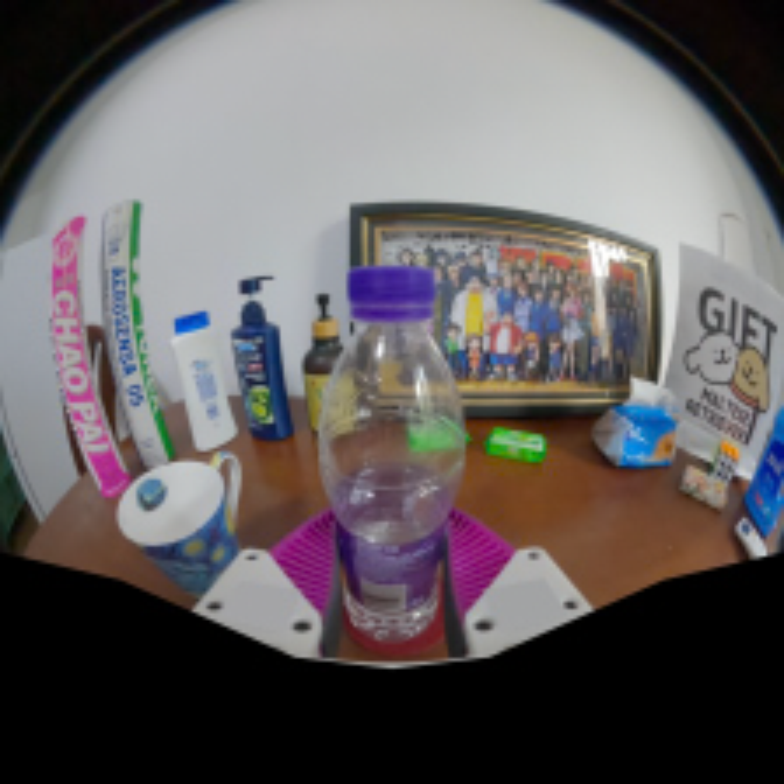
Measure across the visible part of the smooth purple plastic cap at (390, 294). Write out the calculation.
True span ≈ 1.6 cm
Edge pixels: (390, 267), (390, 320)
Span in the image = 320 - 267 = 53 px
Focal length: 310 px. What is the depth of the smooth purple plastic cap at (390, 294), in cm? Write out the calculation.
Depth = focal length * true span / span in the image = 310 * 1.6 / 53 = 9.4 cm
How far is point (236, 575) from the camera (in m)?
0.075
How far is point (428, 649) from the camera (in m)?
0.158
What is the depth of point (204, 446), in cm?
39.6
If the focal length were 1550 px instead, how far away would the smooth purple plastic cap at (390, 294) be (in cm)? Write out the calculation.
Depth = focal length * true span / span in the image = 1550 * 1.6 / 53 = 46.8 cm
